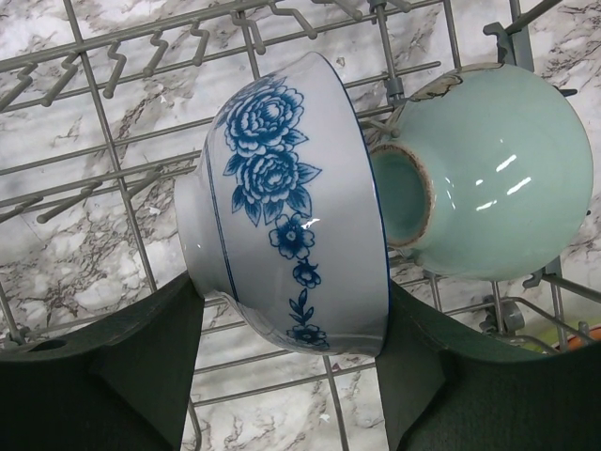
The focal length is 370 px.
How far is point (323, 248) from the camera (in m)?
0.095
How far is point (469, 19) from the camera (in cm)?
27.6
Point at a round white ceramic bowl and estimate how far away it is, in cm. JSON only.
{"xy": [282, 216], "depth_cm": 9.5}
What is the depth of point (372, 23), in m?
0.268
